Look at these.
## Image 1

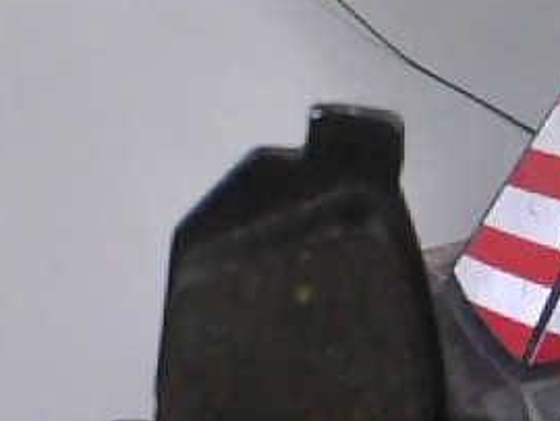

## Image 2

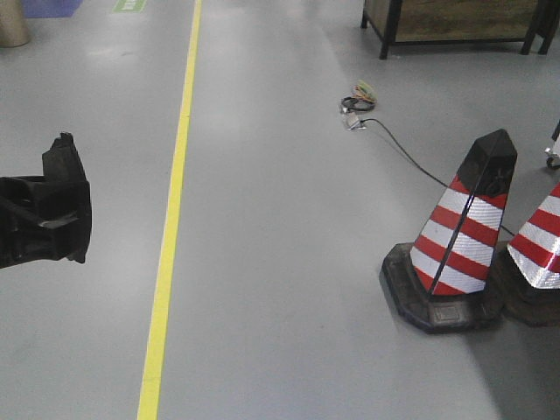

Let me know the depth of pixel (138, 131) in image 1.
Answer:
1.79 meters
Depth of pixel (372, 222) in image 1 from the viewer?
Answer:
0.12 meters
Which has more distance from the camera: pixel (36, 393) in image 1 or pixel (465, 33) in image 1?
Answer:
pixel (465, 33) in image 1
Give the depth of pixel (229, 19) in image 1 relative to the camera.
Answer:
2.08 meters
